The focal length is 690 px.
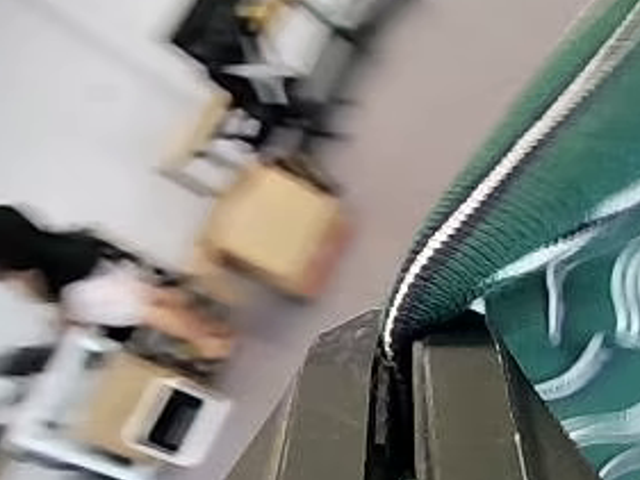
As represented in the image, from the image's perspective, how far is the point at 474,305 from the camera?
83 mm

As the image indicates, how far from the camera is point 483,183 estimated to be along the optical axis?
0.078 m

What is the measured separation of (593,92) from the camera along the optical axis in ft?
0.252

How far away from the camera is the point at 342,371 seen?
0.077 meters

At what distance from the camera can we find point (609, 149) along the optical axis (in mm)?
80

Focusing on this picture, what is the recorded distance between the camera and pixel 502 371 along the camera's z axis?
0.234 feet
